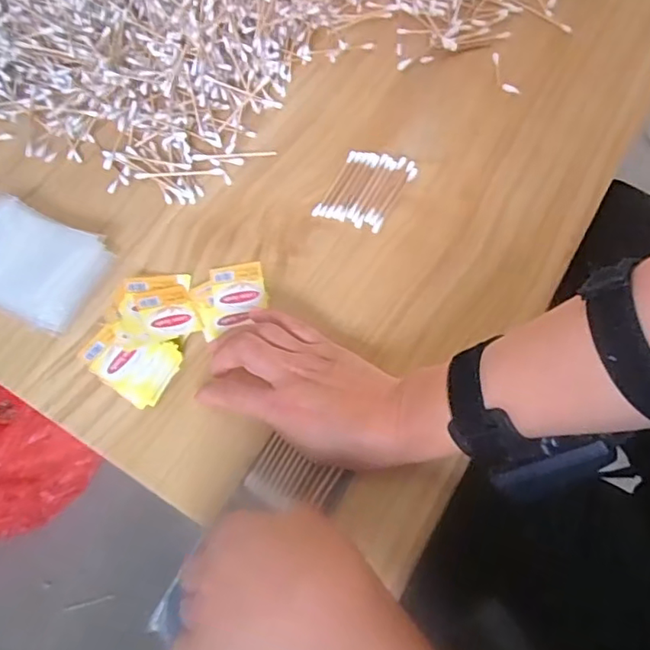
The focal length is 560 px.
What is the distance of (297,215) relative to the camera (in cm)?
45.6

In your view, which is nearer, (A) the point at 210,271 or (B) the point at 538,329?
(B) the point at 538,329

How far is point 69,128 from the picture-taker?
50.1 cm

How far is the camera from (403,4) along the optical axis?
0.551 m

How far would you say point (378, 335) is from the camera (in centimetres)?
40.8

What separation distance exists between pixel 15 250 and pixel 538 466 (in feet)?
1.291

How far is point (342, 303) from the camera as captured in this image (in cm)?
42.1

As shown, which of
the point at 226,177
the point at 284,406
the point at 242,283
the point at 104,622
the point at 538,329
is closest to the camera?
the point at 538,329

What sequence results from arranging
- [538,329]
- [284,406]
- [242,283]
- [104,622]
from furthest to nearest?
[104,622] → [242,283] → [284,406] → [538,329]

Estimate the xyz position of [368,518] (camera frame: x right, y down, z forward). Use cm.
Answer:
(2.7, 11.7, 34.0)

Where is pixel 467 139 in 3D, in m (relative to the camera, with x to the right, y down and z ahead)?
(0.122, -0.159, 0.481)

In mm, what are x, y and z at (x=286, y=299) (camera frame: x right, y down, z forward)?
(-29, -19, 421)

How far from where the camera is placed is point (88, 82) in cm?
51.1

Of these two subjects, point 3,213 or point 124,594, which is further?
point 124,594

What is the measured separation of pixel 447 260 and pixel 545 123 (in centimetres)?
16.8

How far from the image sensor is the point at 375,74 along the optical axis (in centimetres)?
52.1

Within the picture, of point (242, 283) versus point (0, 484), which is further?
point (0, 484)

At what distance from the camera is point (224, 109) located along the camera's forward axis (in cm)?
50.2

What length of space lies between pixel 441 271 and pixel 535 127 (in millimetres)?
169

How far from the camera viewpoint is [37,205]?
471mm

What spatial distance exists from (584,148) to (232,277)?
0.311 meters

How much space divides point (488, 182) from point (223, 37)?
0.867 feet

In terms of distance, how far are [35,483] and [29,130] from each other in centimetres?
57.5
